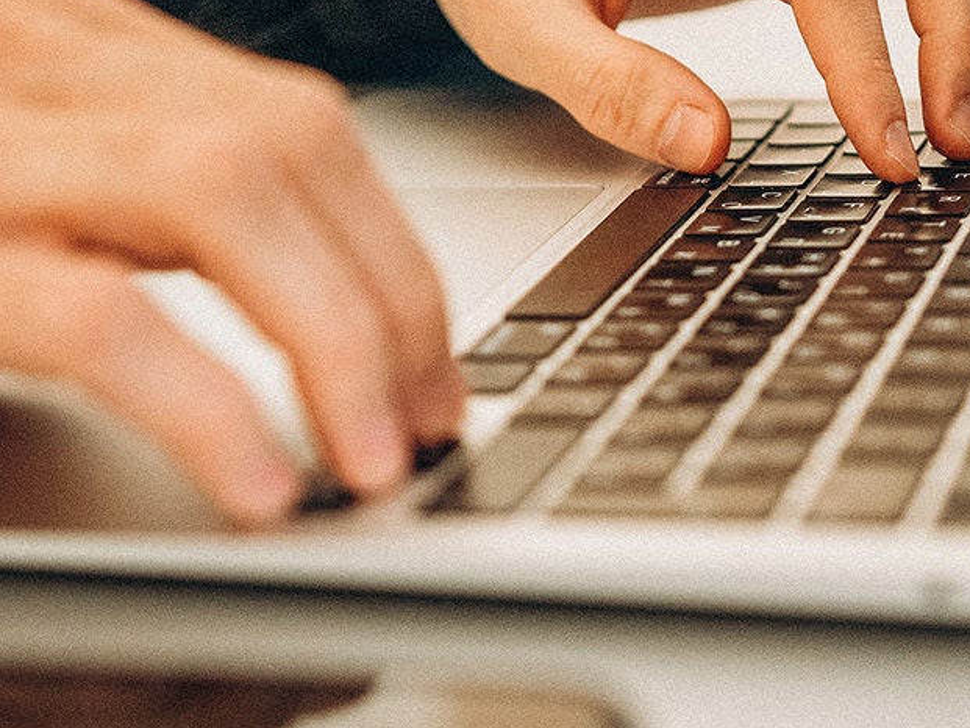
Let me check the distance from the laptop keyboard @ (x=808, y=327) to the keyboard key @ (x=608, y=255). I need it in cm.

7.8

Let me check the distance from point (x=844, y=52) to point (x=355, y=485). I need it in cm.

24.4

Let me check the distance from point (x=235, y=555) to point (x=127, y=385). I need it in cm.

3.9

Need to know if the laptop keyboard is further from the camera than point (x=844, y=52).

no

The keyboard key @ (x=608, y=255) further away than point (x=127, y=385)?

yes

